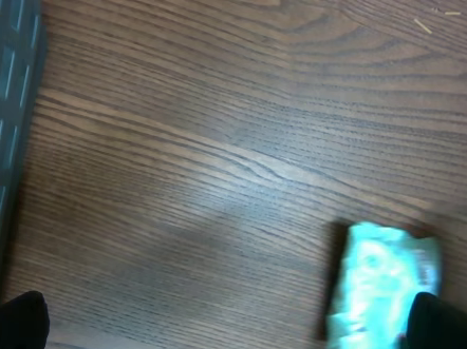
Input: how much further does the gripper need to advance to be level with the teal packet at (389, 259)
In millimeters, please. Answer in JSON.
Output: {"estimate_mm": 130}
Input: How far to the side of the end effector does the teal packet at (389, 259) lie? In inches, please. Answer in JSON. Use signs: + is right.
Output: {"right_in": 4.8}
